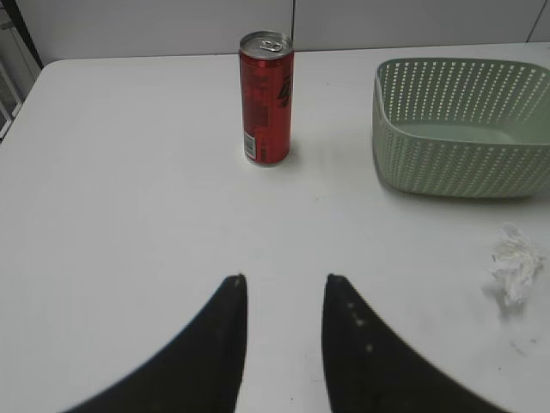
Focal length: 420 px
* **the spot at pixel (x=435, y=277) camera range:** 40.2 centimeters.
* **distant one of the spot at pixel (x=416, y=101), the spot at pixel (x=278, y=307):** The spot at pixel (x=416, y=101).
* **depth at the spot at pixel (x=177, y=56):** 70.6 centimeters.
* **the spot at pixel (x=465, y=360) depth (from camera):** 34.7 centimeters.
* **viewer distance to the spot at pixel (x=9, y=317):** 37.6 centimeters.
* **the spot at pixel (x=262, y=107) depth from viewpoint:** 45.2 centimeters.
* **line length the spot at pixel (x=177, y=56) to the spot at pixel (x=9, y=317):** 47.8 centimeters.
* **straight-line distance the spot at pixel (x=262, y=107) to the spot at pixel (x=278, y=307):** 20.8 centimeters.
